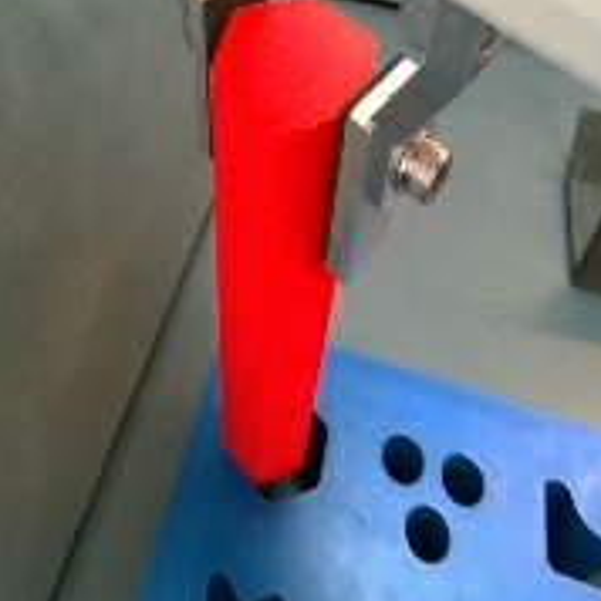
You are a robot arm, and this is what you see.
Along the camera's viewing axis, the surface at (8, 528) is 230 mm out.
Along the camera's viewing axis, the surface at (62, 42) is 293 mm out.
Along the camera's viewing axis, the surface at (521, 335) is 341 mm out.
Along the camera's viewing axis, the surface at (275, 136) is 114 mm out.
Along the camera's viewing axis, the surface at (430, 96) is 106 mm out.
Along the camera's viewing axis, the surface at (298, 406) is 195 mm out.
